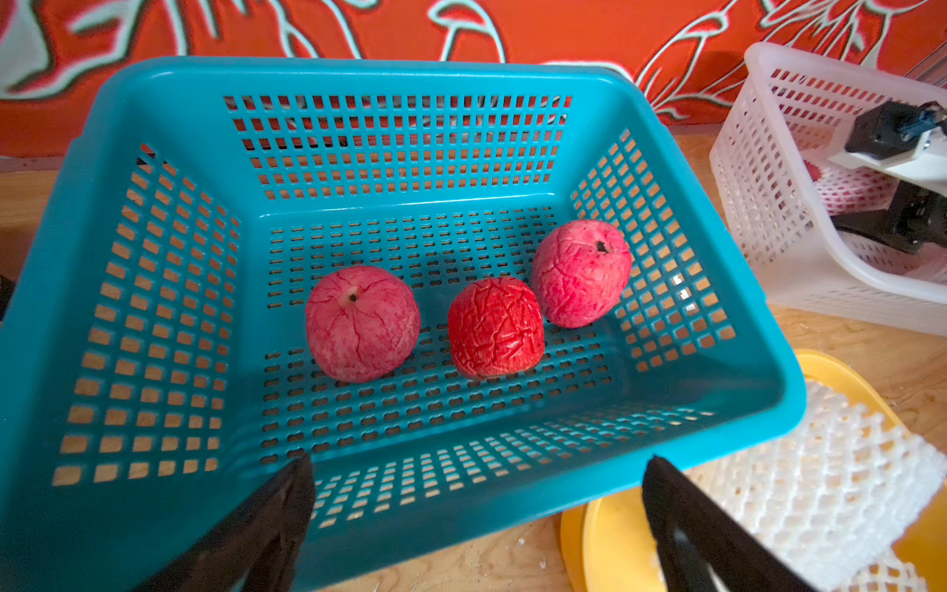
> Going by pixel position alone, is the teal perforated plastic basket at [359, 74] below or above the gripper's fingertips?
above
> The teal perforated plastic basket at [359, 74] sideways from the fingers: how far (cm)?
8.0 left
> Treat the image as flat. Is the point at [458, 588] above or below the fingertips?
below
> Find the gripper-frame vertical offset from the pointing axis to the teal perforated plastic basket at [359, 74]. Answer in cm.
10.6 up
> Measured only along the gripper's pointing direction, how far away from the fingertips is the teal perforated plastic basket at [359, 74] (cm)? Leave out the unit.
19.5
